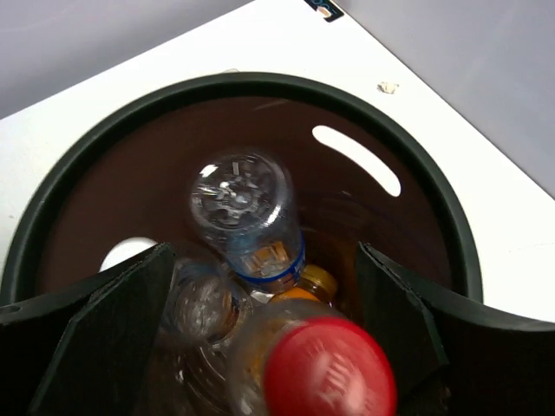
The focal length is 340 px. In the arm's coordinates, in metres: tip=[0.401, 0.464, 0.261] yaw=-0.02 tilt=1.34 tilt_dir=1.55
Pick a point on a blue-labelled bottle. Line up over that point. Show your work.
Blue-labelled bottle: pixel (244, 208)
Spot straight below the gripper: (271, 326)
Gap right in the image: about -0.013 m
Gap up in the image: about 0.036 m
Image right, in the arm's axes = (cos(yaw), sin(yaw)) = (cos(-0.02), sin(-0.02)) = (1.000, -0.020)
Image up, in the arm's axes = (-sin(yaw), cos(yaw)) = (0.020, 1.000)
Move = gap right * image right + gap up * image up = -0.013 * (1.000, -0.020) + 0.036 * (0.020, 1.000) = (-0.012, 0.036) m
Goal = tip + move = (0.401, 0.464) + (-0.012, 0.036) = (0.389, 0.500) m
Length of the move = sqrt((-0.012)^2 + 0.036^2) = 0.038 m
Already lined up (within 0.02 m)? 0.038 >= 0.02, so no
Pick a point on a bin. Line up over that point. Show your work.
Bin: pixel (118, 186)
Spot straight below the gripper: (271, 326)
Gap right in the image: about -0.080 m
Gap up in the image: about 0.041 m
Image right, in the arm's axes = (cos(yaw), sin(yaw)) = (cos(-0.02), sin(-0.02)) = (1.000, -0.020)
Image up, in the arm's axes = (-sin(yaw), cos(yaw)) = (0.020, 1.000)
Move = gap right * image right + gap up * image up = -0.080 * (1.000, -0.020) + 0.041 * (0.020, 1.000) = (-0.079, 0.043) m
Goal = tip + move = (0.401, 0.464) + (-0.079, 0.043) = (0.322, 0.507) m
Length of the move = sqrt((-0.079)^2 + 0.043^2) = 0.090 m
Already lined up (within 0.02 m)? 0.090 >= 0.02, so no
